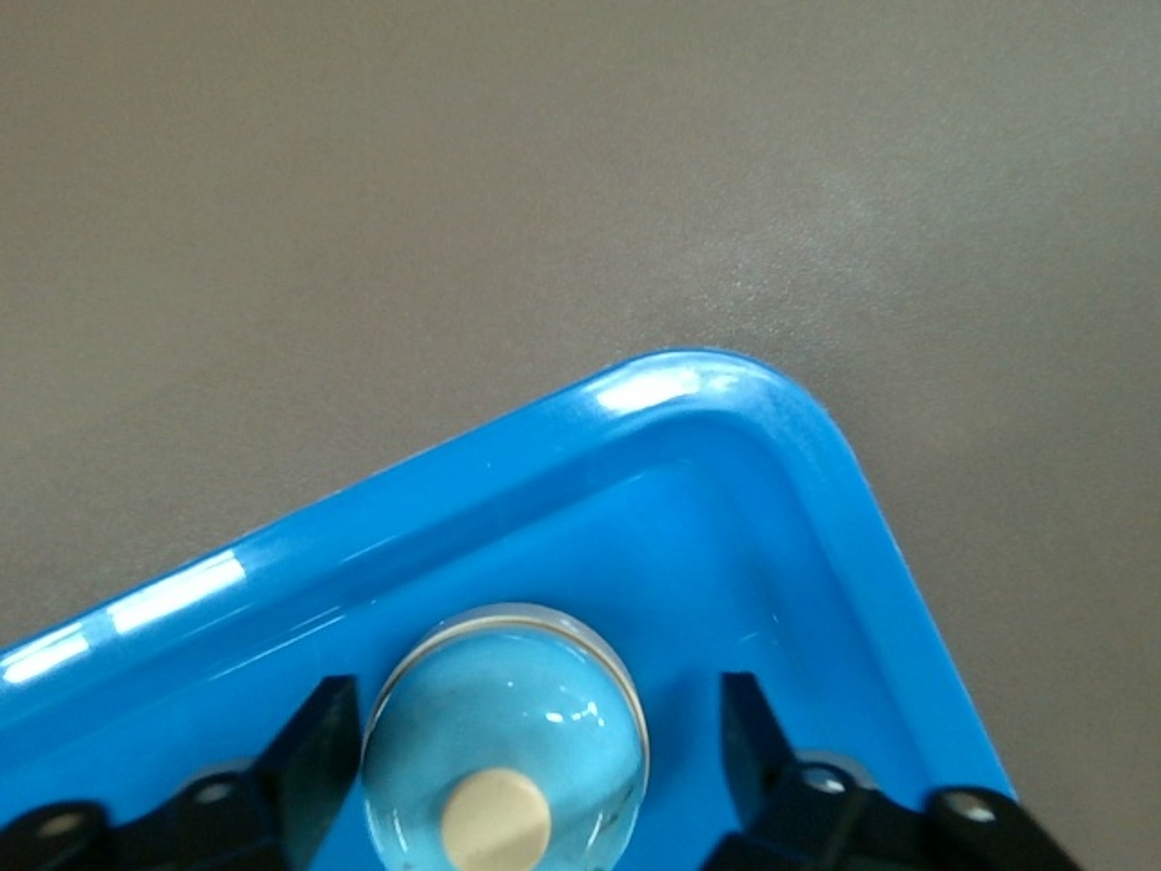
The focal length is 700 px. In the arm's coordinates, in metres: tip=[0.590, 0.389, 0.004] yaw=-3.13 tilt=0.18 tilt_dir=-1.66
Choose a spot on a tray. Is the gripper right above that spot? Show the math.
Tray: pixel (679, 499)
Going straight down, the gripper lands at: (538, 693)
Gap right in the image ~ 0.036 m
Gap up in the image ~ 0.045 m
Image right, in the arm's axes = (cos(yaw), sin(yaw)) = (cos(-3.13), sin(-3.13)) = (-1.000, -0.012)
Image up, in the arm's axes = (-sin(yaw), cos(yaw)) = (0.012, -1.000)
Move = gap right * image right + gap up * image up = 0.036 * (-1.000, -0.012) + 0.045 * (0.012, -1.000) = (-0.035, -0.045) m
New position = tip + move = (0.590, 0.389) + (-0.035, -0.045) = (0.555, 0.344) m
Distance to move = sqrt((-0.035)**2 + (-0.045)**2) = 0.057 m
Lined up (within 0.02 m)? 0.057 >= 0.02, so no
